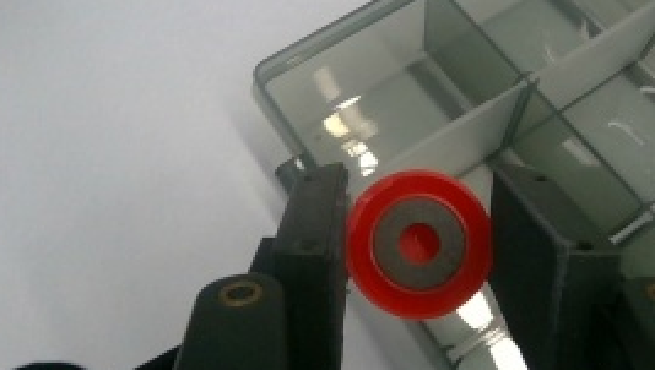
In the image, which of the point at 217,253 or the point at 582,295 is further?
the point at 217,253

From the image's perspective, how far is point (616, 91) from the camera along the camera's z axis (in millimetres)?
183

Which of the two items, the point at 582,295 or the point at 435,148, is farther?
the point at 435,148

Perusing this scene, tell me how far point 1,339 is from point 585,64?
0.204 meters

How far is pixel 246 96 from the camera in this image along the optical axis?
0.667ft

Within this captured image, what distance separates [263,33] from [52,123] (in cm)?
8.7

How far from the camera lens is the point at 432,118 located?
0.618 feet

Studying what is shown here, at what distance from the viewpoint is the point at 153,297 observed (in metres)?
0.178

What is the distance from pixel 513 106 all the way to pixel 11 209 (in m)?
0.175

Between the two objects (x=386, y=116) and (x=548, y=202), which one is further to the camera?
(x=386, y=116)

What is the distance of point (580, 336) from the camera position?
0.069 meters

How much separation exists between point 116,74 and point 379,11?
0.111 m

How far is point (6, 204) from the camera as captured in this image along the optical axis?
0.199 m

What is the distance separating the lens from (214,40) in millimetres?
215

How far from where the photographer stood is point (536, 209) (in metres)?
0.076

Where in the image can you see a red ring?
(415, 243)

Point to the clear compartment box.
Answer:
[639,99]

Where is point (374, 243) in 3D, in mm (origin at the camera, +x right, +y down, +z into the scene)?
(8, 10, 89)

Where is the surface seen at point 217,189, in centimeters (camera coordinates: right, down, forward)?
(-3.8, 0.2, 19.0)
